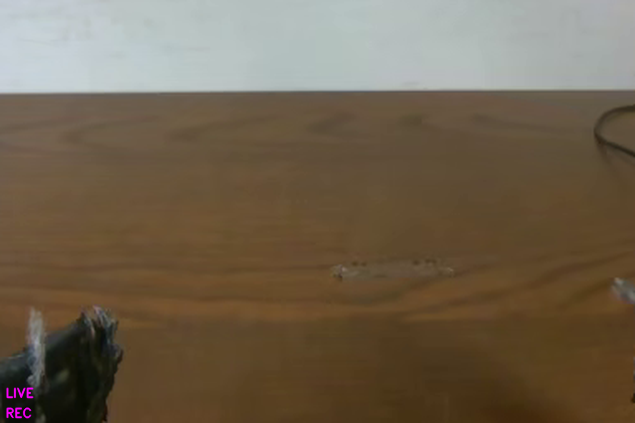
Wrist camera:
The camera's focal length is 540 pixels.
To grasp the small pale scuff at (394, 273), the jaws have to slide right.
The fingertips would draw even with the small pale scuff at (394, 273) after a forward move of 22.8 centimeters.
